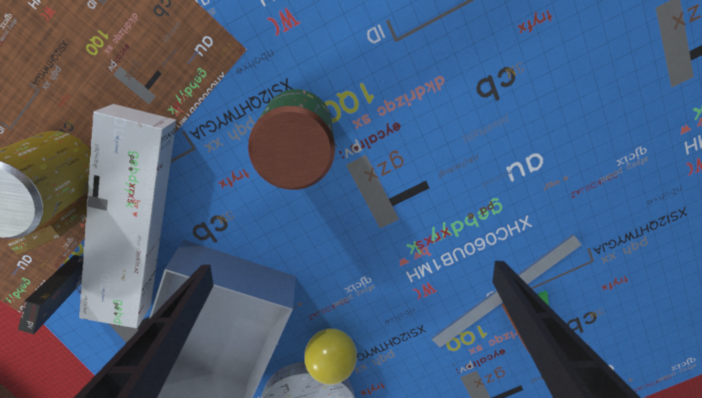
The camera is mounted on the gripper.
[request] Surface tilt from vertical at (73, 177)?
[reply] 0 degrees.
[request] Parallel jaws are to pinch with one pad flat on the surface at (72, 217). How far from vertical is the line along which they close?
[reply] 90 degrees.
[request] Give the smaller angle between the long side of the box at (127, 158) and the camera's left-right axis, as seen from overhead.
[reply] 74 degrees.
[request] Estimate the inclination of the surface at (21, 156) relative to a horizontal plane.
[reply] 90 degrees.
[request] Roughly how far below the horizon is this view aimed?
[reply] 68 degrees.
